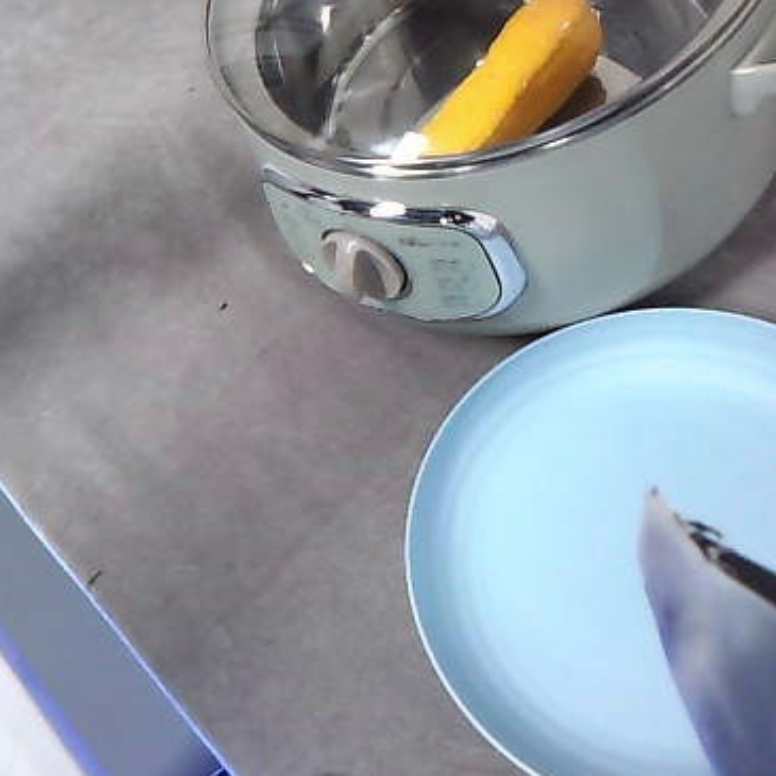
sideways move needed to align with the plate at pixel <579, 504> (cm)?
11.0 centimetres to the right, approximately.

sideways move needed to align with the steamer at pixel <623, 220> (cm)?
11.8 centimetres to the right, approximately.

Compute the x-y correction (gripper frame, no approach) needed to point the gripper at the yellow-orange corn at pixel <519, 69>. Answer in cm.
Go 8.8 centimetres to the right and 3.6 centimetres up.

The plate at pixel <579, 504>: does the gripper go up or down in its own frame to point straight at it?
In the end effector's frame, the vertical direction toward the plate at pixel <579, 504> is down.

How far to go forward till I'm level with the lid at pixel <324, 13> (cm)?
About 38.6 centimetres.

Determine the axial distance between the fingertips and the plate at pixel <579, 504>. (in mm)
Approx. 238 millimetres.

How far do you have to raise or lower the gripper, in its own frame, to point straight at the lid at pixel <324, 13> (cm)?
The up/down move of the end effector in its own frame that lines it up with the lid at pixel <324, 13> is 5.7 centimetres up.

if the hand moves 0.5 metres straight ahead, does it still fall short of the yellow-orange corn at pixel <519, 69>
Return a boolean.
False

